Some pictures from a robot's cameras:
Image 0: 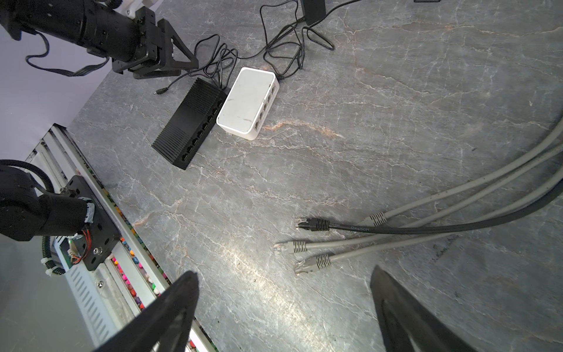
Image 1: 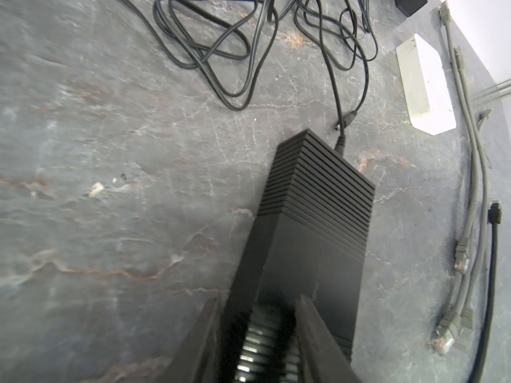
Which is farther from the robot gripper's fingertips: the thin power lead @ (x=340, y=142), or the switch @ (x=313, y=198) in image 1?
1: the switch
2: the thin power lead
2: the thin power lead

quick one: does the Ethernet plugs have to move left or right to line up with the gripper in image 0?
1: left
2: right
1: left

